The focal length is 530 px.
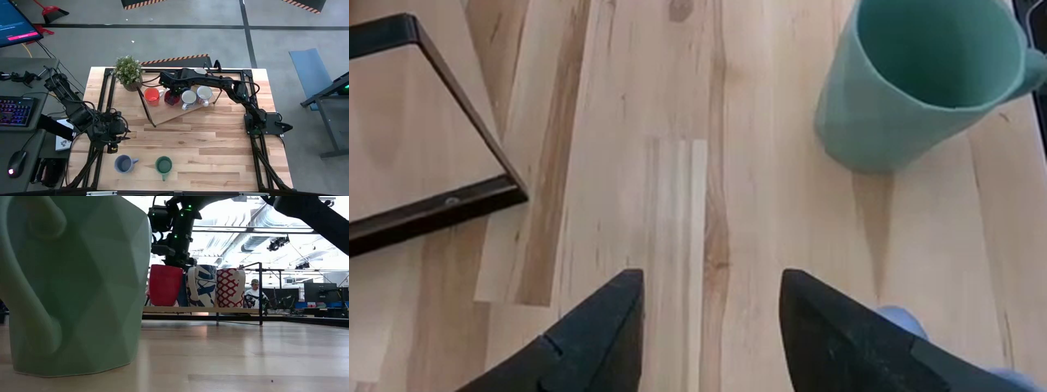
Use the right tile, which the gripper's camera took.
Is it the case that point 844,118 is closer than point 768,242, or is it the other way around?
point 844,118

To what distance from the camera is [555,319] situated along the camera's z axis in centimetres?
30.0

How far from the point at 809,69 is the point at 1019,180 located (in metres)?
0.16

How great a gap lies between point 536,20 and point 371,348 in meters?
0.24

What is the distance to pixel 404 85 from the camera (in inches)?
11.62

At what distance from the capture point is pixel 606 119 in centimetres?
34.9

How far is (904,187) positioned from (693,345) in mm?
171

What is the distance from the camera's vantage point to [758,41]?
1.249 ft

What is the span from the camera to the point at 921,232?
1.111ft

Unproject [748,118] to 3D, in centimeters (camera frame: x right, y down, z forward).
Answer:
(3.3, -5.2, 35.8)

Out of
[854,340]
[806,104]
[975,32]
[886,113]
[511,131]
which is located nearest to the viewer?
[854,340]

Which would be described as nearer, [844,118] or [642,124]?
[844,118]

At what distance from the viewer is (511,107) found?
34.6 cm

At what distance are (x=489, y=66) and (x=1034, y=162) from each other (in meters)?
0.38

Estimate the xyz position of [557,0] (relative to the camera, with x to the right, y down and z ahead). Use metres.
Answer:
(-0.102, -0.142, 0.380)

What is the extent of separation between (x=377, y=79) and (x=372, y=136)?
0.122 ft

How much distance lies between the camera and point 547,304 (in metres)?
0.30

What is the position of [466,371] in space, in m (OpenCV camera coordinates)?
(-0.129, 0.098, 0.286)

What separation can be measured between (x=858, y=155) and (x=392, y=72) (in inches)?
11.08

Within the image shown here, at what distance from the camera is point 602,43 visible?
0.37m

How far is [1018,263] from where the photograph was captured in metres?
0.34

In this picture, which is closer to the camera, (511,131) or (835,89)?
(835,89)

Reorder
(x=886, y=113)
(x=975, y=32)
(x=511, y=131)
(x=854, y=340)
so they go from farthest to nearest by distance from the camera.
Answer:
(x=511, y=131) → (x=975, y=32) → (x=886, y=113) → (x=854, y=340)
